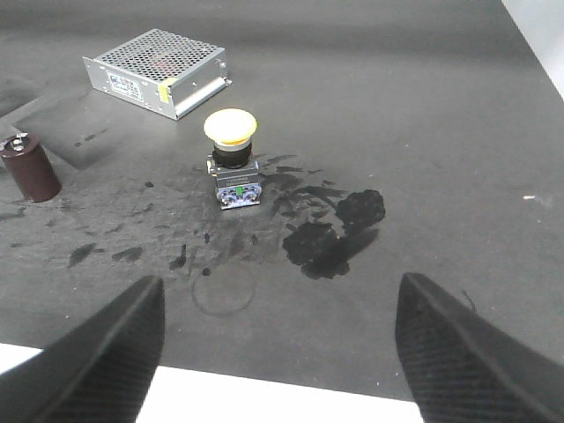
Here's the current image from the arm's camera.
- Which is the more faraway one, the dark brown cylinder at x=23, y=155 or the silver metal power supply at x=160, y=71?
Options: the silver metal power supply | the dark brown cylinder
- the silver metal power supply
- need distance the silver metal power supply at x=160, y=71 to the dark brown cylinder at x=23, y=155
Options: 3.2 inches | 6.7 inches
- 6.7 inches
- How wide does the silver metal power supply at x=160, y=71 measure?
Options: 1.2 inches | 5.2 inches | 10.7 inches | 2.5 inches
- 5.2 inches
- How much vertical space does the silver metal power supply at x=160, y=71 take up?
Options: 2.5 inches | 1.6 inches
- 1.6 inches
